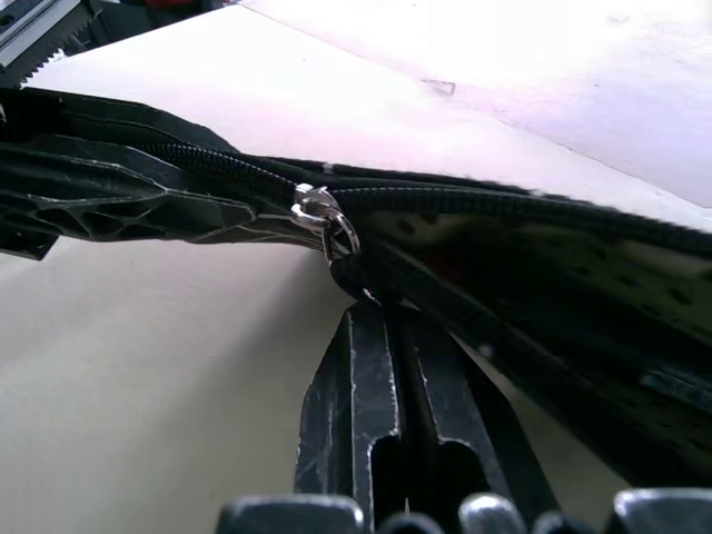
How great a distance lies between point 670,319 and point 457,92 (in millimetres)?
256

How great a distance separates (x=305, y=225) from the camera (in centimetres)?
8.1

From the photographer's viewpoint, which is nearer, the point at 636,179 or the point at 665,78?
the point at 636,179

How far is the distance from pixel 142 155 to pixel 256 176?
0.035 m

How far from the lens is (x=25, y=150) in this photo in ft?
0.327

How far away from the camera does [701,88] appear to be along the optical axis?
262 millimetres

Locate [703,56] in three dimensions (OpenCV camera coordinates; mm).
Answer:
(235, -141, 287)

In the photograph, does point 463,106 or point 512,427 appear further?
point 463,106

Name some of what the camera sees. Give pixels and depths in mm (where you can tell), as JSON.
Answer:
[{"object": "black pull cord", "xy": [357, 280]}, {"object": "silver zipper slider", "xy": [323, 211], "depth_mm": 79}]

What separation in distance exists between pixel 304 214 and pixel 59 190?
6.4 cm

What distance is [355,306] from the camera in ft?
0.284

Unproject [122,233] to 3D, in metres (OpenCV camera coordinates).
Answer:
(-0.056, -0.009, 0.107)

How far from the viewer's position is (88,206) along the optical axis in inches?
3.80

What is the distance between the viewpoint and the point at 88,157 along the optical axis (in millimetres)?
98

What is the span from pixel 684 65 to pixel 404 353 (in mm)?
330

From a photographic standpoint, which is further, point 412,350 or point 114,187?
point 114,187

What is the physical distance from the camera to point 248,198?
0.087 meters

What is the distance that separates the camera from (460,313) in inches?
2.96
